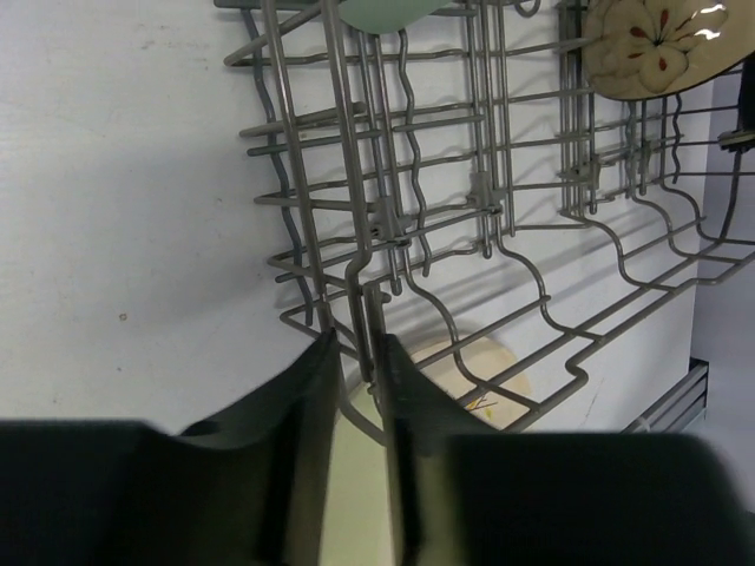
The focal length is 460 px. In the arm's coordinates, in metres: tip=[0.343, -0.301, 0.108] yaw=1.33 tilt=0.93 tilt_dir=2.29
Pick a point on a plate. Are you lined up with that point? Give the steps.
Plate: at (654, 47)
Spot straight below the gripper: (353, 339)
Gap right in the image ≈ 0.221 m
Gap up in the image ≈ 0.138 m
Image right, in the arm's axes = (cos(yaw), sin(yaw)) = (cos(1.33), sin(1.33)) = (0.238, 0.971)
Image up, in the arm's axes = (-sin(yaw), cos(yaw)) = (-0.971, 0.238)
Move = gap right × image right + gap up × image up = 0.221 × (0.238, 0.971) + 0.138 × (-0.971, 0.238) = (-0.081, 0.247) m
New position = tip + move = (0.343, -0.301) + (-0.081, 0.247) = (0.262, -0.054) m
Distance to move = √((-0.081)² + 0.247²) = 0.260 m
Lined up (within 0.02 m)? 0.260 ≥ 0.02, so no
